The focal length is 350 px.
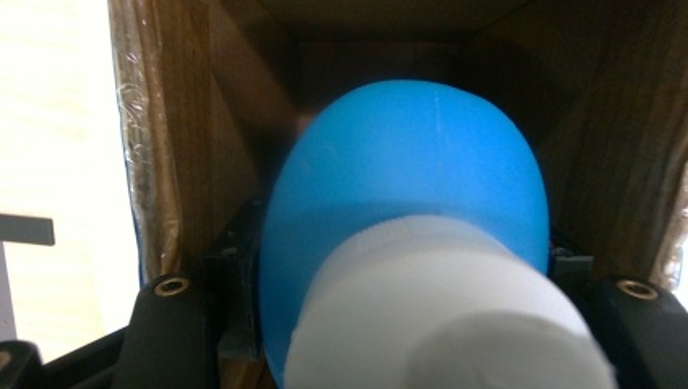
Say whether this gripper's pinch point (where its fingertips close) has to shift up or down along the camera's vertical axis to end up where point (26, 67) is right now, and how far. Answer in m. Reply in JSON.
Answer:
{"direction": "up", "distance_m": 0.093}

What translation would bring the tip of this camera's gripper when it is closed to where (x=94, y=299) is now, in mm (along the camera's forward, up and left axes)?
(161, -75, 206)

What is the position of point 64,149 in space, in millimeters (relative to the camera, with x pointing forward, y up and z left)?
(247, 32, 198)

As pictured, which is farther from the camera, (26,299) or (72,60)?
(26,299)

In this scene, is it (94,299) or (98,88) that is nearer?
(98,88)

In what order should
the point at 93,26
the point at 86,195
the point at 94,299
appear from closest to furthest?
1. the point at 93,26
2. the point at 86,195
3. the point at 94,299

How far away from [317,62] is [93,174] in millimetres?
178

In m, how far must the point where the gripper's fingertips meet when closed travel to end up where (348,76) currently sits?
0.141

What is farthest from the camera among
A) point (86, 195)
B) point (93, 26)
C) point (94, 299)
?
point (94, 299)

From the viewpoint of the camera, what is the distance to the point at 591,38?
0.318 ft

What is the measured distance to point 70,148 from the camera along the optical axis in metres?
0.246

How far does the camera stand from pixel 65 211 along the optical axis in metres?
0.258

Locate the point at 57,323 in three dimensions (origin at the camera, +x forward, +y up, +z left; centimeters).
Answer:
(28.2, -10.4, 23.1)

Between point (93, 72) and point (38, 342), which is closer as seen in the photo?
point (93, 72)

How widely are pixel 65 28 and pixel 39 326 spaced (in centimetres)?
23.1

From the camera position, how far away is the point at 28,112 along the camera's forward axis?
242mm

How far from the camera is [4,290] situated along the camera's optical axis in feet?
0.905

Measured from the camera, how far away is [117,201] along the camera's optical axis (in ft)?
0.827

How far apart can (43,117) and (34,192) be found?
56 mm

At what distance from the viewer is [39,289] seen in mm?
275

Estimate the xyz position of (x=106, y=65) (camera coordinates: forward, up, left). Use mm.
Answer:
(227, 84, 155)

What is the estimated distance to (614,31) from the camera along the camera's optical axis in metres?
0.089

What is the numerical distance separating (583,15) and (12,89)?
0.326 m

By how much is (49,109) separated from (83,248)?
0.103 metres

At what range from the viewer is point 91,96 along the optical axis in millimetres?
234
